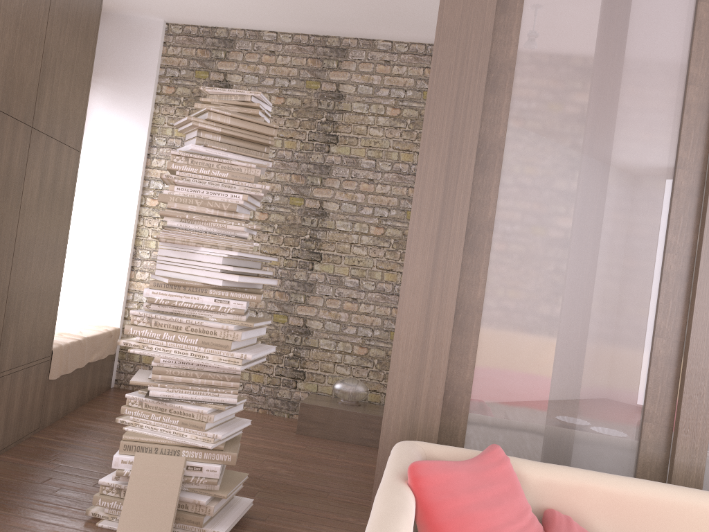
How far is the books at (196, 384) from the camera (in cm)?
300.2
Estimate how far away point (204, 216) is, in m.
3.015
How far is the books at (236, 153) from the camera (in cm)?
304.0
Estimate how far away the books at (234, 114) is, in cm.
305.1
